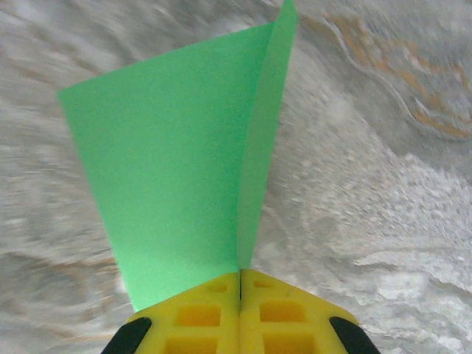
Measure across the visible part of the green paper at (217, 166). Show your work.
Actual size ≈ 10.1 cm
Edges: (172, 52), (252, 253)
Size in the image = √((252 - 172)² + (253 - 52)²) = 216 px
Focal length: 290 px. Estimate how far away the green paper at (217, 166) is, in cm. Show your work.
Depth = focal length · actual size / size in the image = 290 · 10.1 / 216 = 13.6 cm
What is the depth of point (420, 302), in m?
0.145
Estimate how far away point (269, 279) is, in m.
0.083
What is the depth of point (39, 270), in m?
0.146
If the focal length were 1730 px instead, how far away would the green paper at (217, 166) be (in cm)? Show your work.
Depth = focal length · actual size / size in the image = 1730 · 10.1 / 216 = 80.9 cm
